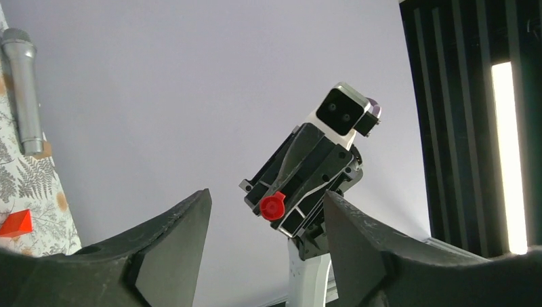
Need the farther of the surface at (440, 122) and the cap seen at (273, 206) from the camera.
The surface at (440, 122) is farther.

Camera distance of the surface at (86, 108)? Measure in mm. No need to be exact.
I'd say 635 mm.

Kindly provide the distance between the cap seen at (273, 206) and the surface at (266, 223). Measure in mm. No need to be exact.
579 mm

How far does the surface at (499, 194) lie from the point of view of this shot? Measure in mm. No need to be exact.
The depth is 1977 mm.

